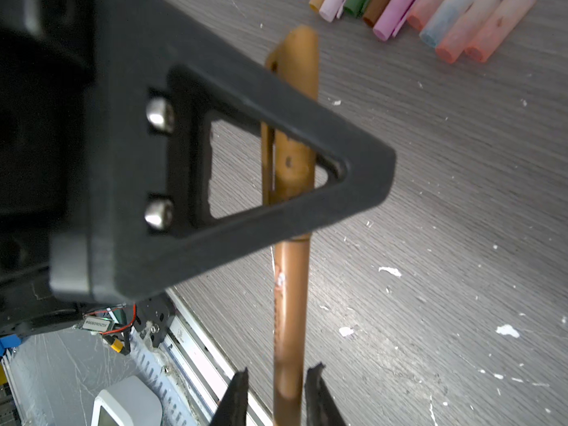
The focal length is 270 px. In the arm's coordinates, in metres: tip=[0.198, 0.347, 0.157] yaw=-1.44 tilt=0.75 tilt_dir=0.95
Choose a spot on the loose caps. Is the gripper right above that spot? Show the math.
Loose caps: pixel (424, 12)
Spot straight below the gripper: (275, 384)
Error right in the image: about 0.036 m
Error up in the image: about 0.188 m
Image right, in the arm's axes = (cos(yaw), sin(yaw)) = (cos(-1.44), sin(-1.44)) = (0.130, -0.991)
Image up, in the arm's axes = (-sin(yaw), cos(yaw)) = (0.991, 0.130)
Move = error right * image right + error up * image up = 0.036 * (0.130, -0.991) + 0.188 * (0.991, 0.130) = (0.191, -0.011) m
Target = tip + move = (0.198, 0.347) + (0.191, -0.011) = (0.389, 0.336) m
Distance to move = sqrt(0.191^2 + (-0.011)^2) = 0.191 m
Lined up (within 0.02 m)? 0.191 >= 0.02, so no
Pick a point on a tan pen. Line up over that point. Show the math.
Tan pen: pixel (289, 312)
Spot straight below the gripper: (275, 384)
Error right in the image: about 0.008 m
Error up in the image: about 0.025 m
Image right, in the arm's axes = (cos(yaw), sin(yaw)) = (cos(-1.44), sin(-1.44)) = (0.130, -0.991)
Image up, in the arm's axes = (-sin(yaw), cos(yaw)) = (0.991, 0.130)
Move = error right * image right + error up * image up = 0.008 * (0.130, -0.991) + 0.025 * (0.991, 0.130) = (0.026, -0.005) m
Target = tip + move = (0.198, 0.347) + (0.026, -0.005) = (0.224, 0.342) m
Distance to move = sqrt(0.026^2 + (-0.005)^2) = 0.026 m
Already lined up (within 0.02 m)? 0.026 >= 0.02, so no
